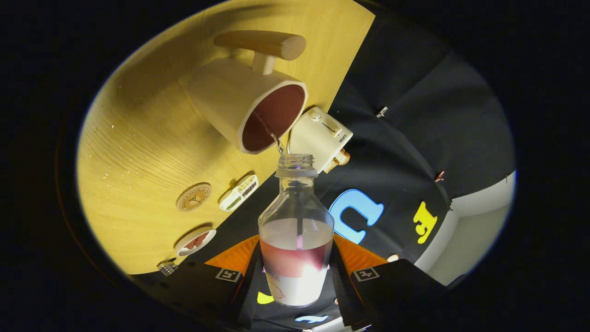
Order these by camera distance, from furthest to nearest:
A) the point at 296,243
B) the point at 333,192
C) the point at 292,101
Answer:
the point at 333,192 → the point at 292,101 → the point at 296,243

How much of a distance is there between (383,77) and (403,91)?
15.8 centimetres

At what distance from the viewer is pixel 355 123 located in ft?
3.09

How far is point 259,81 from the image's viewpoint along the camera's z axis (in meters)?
0.07

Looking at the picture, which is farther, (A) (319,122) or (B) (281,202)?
(A) (319,122)

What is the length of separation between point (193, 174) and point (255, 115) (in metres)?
0.16

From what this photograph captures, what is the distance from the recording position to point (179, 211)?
214mm

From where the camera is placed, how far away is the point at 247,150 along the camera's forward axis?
109 mm

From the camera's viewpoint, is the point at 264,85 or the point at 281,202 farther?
the point at 281,202

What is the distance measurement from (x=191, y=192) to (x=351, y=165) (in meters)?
0.80

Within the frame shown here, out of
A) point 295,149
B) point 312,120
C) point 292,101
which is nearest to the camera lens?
point 292,101

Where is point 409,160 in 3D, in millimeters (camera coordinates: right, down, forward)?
(849, -105, 943)

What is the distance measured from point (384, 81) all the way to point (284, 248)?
3.337ft

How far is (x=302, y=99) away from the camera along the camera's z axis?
11.5cm

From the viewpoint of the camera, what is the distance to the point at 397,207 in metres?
0.81

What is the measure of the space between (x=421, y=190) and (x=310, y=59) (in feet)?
3.96

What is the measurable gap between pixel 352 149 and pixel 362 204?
1.260 ft

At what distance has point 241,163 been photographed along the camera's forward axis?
0.35 m

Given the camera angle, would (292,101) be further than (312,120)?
No

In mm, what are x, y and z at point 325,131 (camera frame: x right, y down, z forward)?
(76, -137, 423)

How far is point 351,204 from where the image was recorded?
780mm

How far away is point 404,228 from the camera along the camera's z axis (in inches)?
30.69

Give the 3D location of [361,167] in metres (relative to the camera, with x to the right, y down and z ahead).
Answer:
(0.368, -0.031, 0.855)
